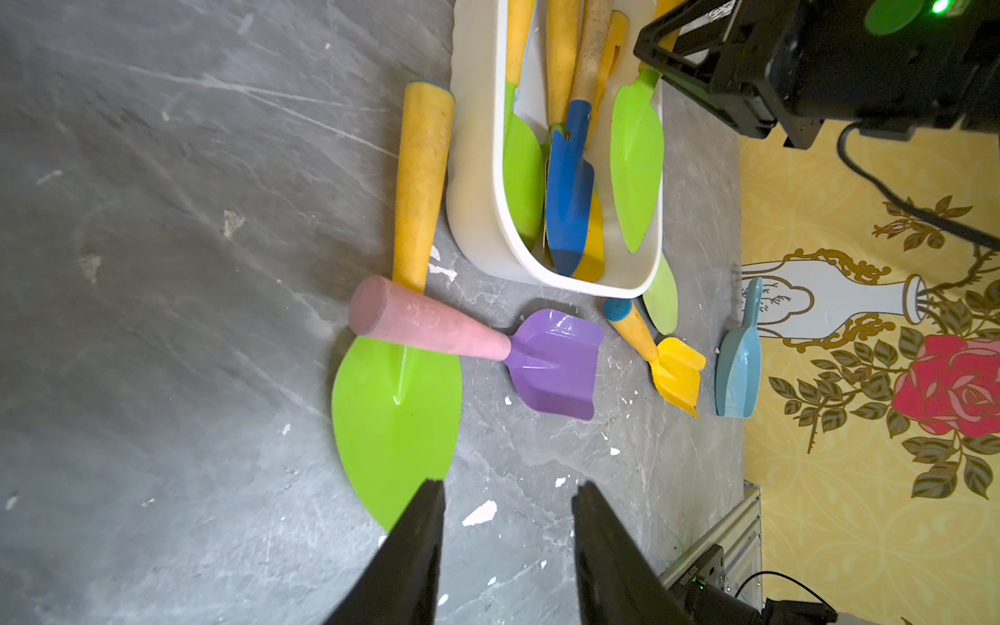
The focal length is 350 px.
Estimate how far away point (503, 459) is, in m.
0.238
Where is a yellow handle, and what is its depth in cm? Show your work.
Pixel: (428, 102)
Edge pixels: (397, 185), (442, 189)
Apparent span = sqrt((442 - 397)^2 + (189 - 185)^2) = 45 px
True span ≈ 2.3 cm
Distance from the camera = focal length * true span / apparent span = 350 * 2.3 / 45 = 17.9 cm
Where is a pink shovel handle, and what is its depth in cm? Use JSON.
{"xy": [394, 315], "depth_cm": 15.1}
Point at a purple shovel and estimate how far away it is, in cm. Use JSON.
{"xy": [550, 352], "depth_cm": 26.7}
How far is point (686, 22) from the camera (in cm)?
20.7
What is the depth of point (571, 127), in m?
0.259
